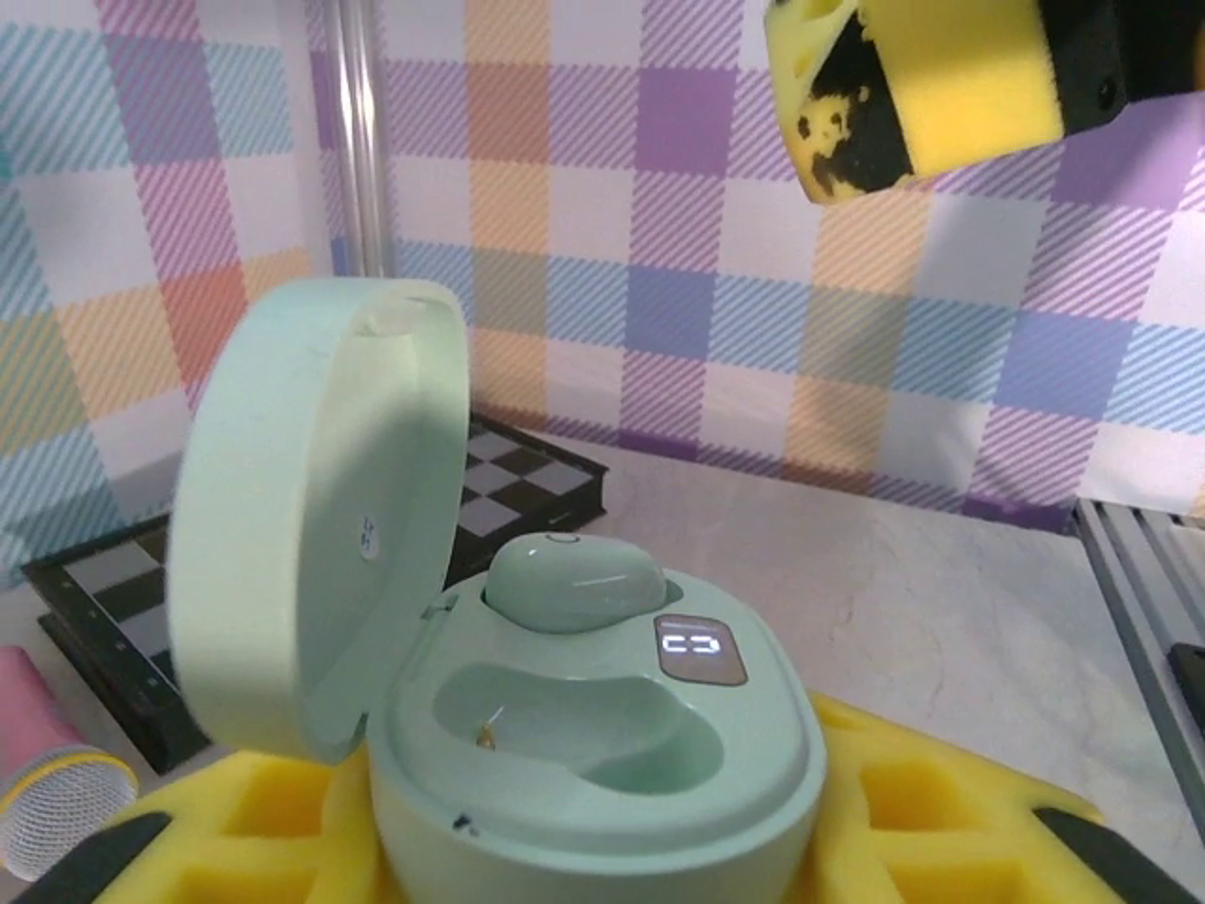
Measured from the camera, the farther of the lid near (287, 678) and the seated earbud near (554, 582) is the seated earbud.
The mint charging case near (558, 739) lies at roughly 6.6 cm from the camera.
